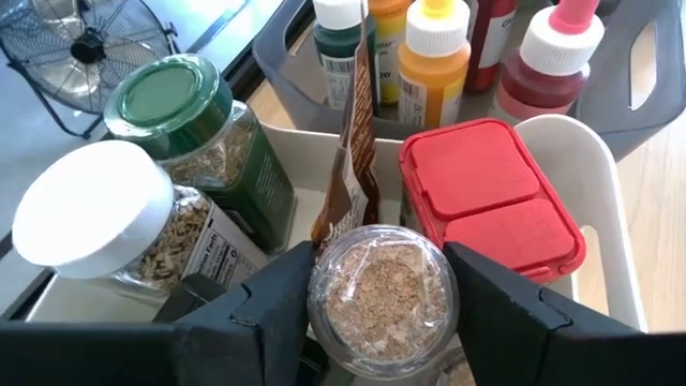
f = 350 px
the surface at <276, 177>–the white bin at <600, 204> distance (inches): 5.6
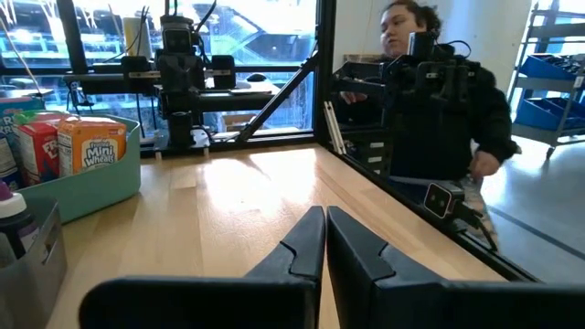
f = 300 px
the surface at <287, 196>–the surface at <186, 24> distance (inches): 14.4
